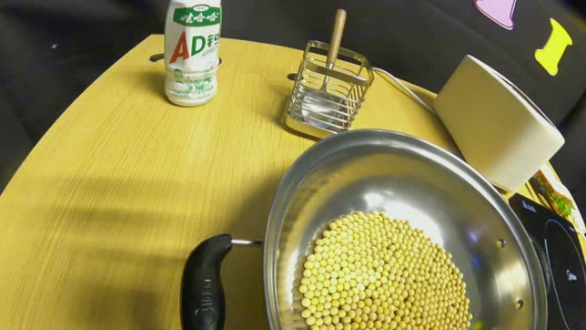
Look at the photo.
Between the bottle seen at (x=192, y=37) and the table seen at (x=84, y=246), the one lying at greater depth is the bottle.
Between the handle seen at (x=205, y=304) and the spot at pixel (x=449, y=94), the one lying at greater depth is the spot at pixel (x=449, y=94).
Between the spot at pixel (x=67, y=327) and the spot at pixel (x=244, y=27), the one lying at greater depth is the spot at pixel (x=244, y=27).
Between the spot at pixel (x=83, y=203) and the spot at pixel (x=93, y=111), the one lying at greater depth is the spot at pixel (x=93, y=111).
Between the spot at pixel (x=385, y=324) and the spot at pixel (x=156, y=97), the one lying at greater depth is the spot at pixel (x=156, y=97).
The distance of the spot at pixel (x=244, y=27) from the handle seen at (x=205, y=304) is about 653mm.
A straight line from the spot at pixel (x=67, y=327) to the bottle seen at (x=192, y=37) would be 311mm long.
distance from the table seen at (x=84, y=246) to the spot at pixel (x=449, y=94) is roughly 608mm
